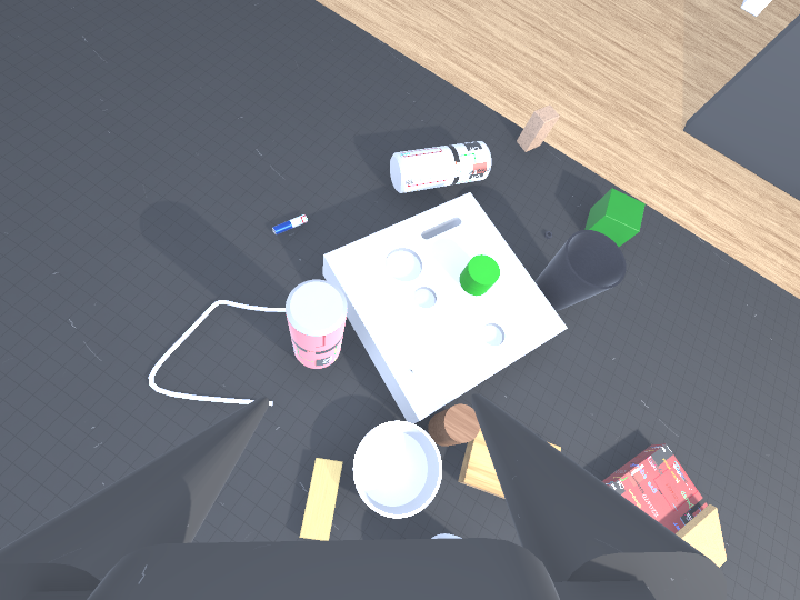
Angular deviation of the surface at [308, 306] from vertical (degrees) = 90°
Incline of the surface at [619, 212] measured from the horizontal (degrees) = 0°
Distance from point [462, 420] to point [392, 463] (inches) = 3.6 inches
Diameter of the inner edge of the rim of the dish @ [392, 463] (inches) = 3.3 inches
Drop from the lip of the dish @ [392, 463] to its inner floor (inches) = 1.1 inches
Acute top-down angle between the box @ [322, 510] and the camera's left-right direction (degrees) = 82°
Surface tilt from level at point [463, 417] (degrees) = 0°
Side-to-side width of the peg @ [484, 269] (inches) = 1.5 inches
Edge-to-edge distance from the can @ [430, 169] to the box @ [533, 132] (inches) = 3.6 inches
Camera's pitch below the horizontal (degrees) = 66°
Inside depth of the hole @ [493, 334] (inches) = 0.3 inches
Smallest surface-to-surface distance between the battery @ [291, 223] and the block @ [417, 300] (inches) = 2.9 inches
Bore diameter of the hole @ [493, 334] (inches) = 1.1 inches
